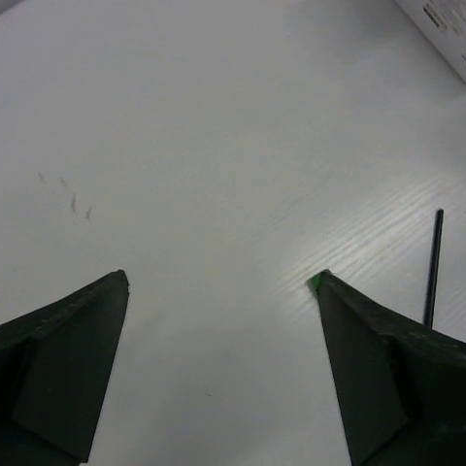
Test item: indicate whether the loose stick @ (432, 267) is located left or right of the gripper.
Right.
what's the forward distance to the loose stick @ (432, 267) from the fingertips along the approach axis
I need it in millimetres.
About 88 millimeters.
